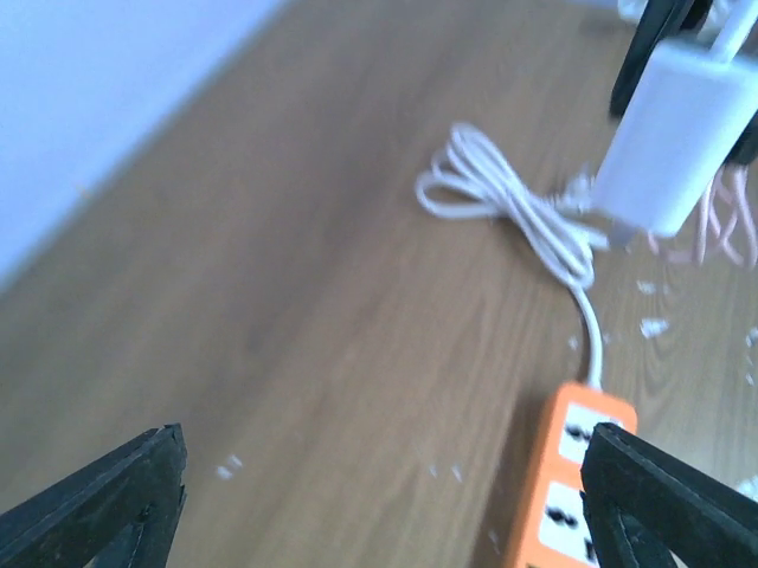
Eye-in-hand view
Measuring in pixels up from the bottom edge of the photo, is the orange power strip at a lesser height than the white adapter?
Yes
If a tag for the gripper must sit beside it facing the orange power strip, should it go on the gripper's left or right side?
Right
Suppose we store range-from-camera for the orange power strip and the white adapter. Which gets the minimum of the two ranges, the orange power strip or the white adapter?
The white adapter
